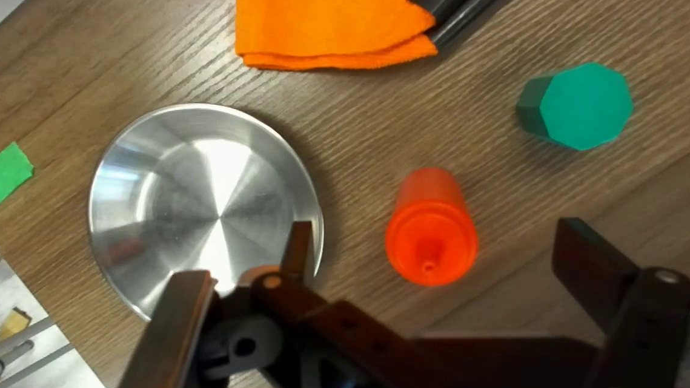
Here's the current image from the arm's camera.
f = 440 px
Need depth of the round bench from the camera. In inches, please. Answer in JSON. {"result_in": null}
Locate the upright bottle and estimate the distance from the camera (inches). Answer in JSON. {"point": [432, 236], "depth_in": 6.8}
